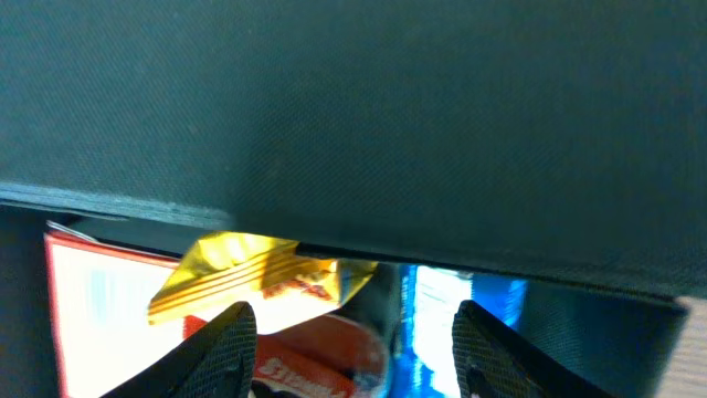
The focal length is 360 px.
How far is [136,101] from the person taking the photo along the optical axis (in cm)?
8.3

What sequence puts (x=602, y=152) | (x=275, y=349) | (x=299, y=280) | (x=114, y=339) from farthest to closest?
(x=275, y=349), (x=114, y=339), (x=299, y=280), (x=602, y=152)

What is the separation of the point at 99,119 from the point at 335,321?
123mm

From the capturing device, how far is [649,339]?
0.255 ft

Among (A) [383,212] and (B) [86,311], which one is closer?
(A) [383,212]

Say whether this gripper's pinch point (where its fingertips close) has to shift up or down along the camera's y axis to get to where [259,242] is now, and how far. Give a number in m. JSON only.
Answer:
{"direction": "up", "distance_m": 0.021}

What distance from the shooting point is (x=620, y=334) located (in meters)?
0.085

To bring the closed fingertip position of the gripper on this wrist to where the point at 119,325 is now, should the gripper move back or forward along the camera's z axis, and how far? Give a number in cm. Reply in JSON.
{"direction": "forward", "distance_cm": 3.4}

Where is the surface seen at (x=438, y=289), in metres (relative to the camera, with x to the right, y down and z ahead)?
(0.028, 0.029, 0.113)

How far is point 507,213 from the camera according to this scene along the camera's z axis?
70 mm

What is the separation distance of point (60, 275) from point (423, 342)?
0.437 ft

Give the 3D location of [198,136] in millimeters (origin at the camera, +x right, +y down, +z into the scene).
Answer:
(-34, -14, 80)

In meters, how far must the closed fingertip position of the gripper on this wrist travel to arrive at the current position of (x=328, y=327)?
0.077

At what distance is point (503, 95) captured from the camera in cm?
7.3

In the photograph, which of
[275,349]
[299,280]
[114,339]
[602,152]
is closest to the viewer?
[602,152]

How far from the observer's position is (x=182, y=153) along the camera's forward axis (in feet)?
0.261

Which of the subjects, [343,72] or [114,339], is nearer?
[343,72]

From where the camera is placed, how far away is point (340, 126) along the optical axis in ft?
0.250

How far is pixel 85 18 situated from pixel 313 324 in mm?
139

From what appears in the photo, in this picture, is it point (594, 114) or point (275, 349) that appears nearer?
point (594, 114)

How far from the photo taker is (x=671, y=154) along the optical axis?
68 millimetres

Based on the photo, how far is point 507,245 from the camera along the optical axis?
0.069 m

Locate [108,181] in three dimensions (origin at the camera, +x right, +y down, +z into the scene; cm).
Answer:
(-5.5, -0.3, 8.1)

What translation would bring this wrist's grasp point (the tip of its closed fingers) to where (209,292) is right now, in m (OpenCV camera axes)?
(-0.043, -0.005, 0.016)

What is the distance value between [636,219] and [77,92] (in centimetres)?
12.4

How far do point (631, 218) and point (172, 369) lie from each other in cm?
8.8

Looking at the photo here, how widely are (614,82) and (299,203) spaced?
68mm
